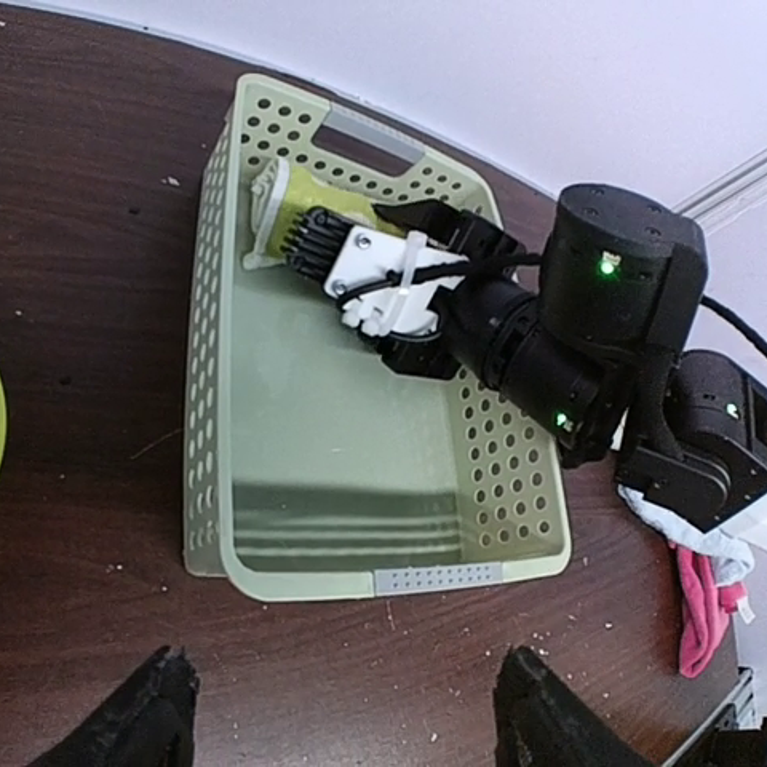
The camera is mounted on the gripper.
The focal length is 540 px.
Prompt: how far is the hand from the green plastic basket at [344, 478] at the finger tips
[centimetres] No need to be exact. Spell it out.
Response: Twenty-three centimetres.

